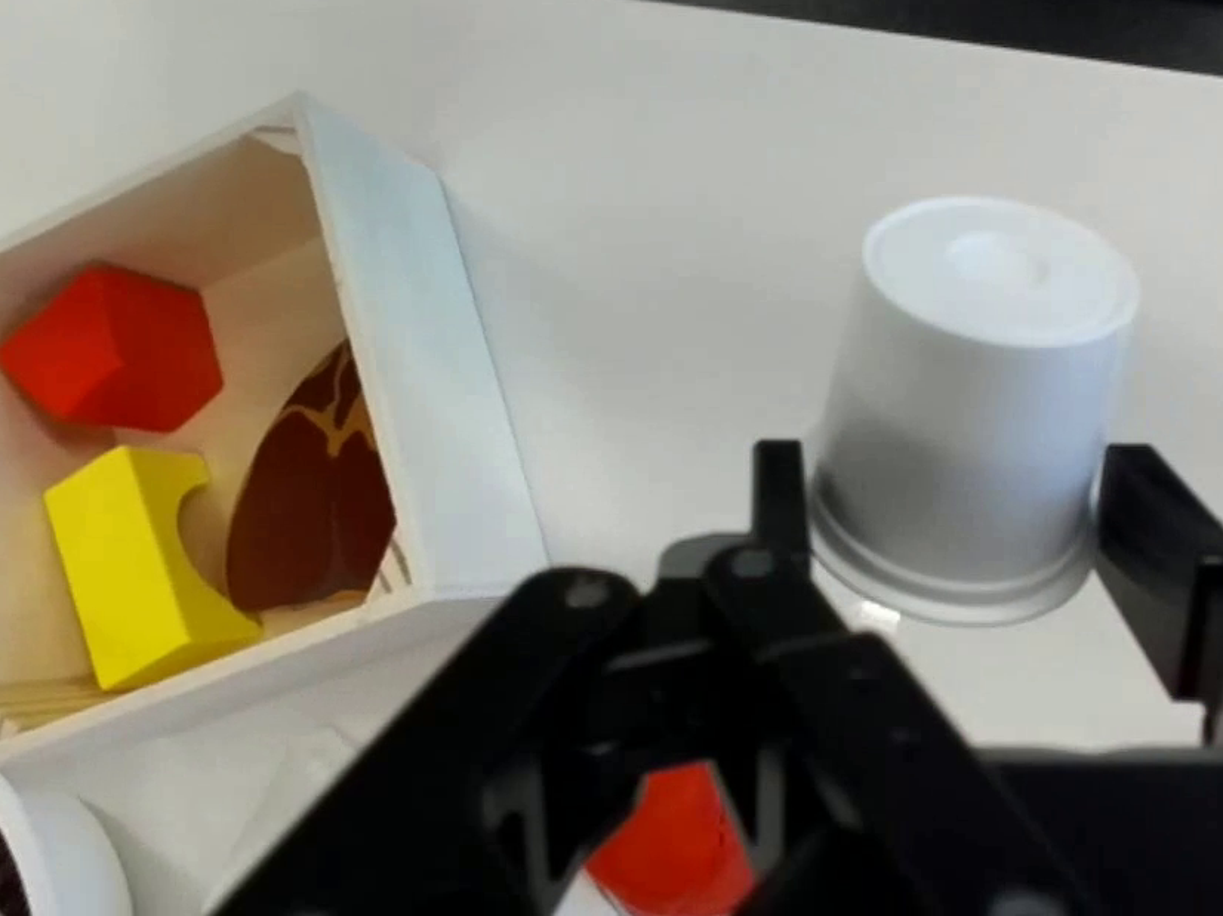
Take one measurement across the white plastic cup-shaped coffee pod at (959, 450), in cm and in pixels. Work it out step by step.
True size ≈ 6.0 cm
Edges: (927, 618), (1007, 200)
Apparent size = √((1007 − 927)² + (618 − 200)²) = 426 px
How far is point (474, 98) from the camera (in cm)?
32.9
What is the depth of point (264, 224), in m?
0.32
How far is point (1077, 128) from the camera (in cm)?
28.0
